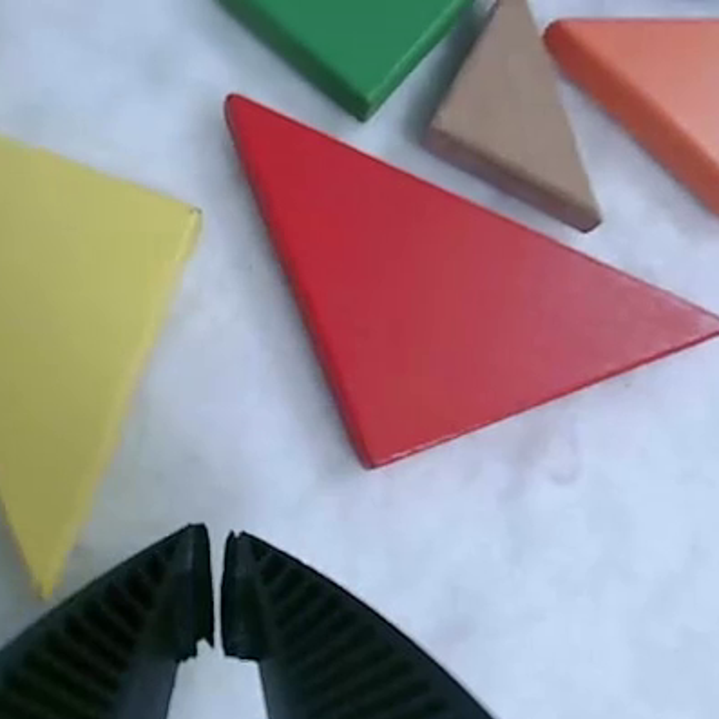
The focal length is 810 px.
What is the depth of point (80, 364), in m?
0.129
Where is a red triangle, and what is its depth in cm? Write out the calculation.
Pixel: (451, 317)
Edge pixels: (364, 461), (480, 209)
Size in pixels = sqrt((480 - 364)^2 + (461 - 209)^2) = 277 px
True size ≈ 4.6 cm
Depth = focal length * true size / size in pixels = 810 * 4.6 / 277 = 13.5 cm
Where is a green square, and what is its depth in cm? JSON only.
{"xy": [355, 46], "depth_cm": 13.7}
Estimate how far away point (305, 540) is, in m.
0.136
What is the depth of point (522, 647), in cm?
13.7
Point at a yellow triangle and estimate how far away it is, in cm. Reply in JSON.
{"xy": [42, 261], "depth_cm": 13.1}
